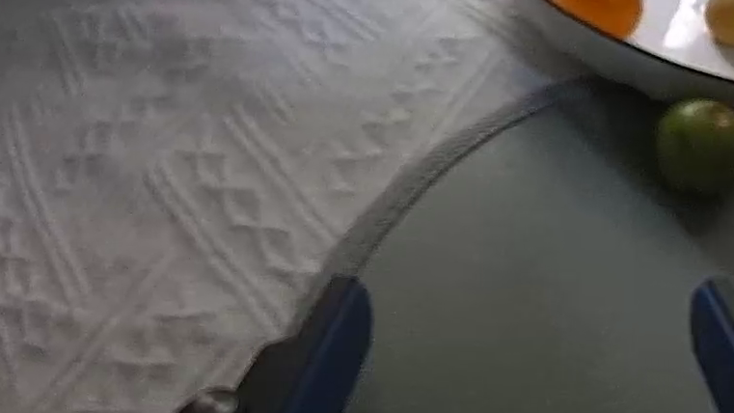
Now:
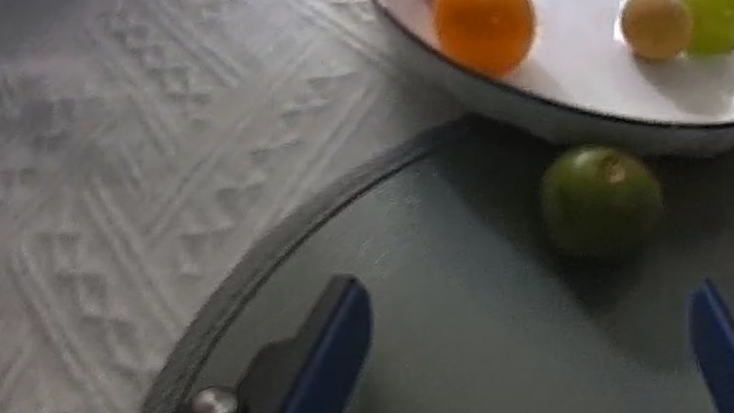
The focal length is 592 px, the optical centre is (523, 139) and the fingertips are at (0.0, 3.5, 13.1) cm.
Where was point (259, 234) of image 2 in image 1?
[408, 160]
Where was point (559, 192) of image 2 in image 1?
[674, 132]
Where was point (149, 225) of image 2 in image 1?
[297, 149]
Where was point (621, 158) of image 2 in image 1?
[725, 109]
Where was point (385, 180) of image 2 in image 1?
[516, 124]
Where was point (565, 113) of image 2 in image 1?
[678, 71]
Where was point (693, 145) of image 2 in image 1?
out of view
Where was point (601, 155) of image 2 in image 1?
[709, 105]
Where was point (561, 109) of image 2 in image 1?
[675, 67]
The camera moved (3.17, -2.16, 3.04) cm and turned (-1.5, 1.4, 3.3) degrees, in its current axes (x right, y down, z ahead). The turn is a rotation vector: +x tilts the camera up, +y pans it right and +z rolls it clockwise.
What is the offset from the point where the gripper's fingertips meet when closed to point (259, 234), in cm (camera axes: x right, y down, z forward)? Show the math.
Match in image 1: (408, 160)
Lens distortion: too large to triangulate
Estimated depth ≈ 14.7 cm
Right of the camera ≈ -7.1 cm
Down from the camera ≈ 2.5 cm
From the fingertips = (right, down, depth) - fingertips = (-7.1, 2.5, 14.7) - (0.0, 3.5, 13.1) = (-7.1, -1.0, 1.6) cm
Would closing now pinch that exact spot? no
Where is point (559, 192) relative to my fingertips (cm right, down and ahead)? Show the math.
Match in image 1: (674, 132)
Lens distortion: small
Corrected for the turn = (674, 132) rotated by (1.5, -1.4, -3.3) degrees = (658, 108)
Parallax in x = 658 - 559 = 99 px
Pixels from centre = 658 - 523 = 135 px
Depth = (focal length × move right - pixels from centre × move ahead) / parallax = (592 × 3.17 - 135 × 3.04) / 99 = (1876.64 - 410.4) / 99 = 1466.24 / 99 = 14.8 cm
Right of the camera = (x - centre x) × depth / focal length = (559 - 523) × 14.8 / 592 = 0.9 cm
Down from the camera = (y - centre y) × depth / focal length = (192 - 139) × 14.8 / 592 = 1.3 cm
From the fingertips = (right, down, depth) - fingertips = (0.9, 1.3, 14.8) - (0.0, 3.5, 13.1) = (0.9, -2.2, 1.7) cm
Would closing now pinch that exact spot? no
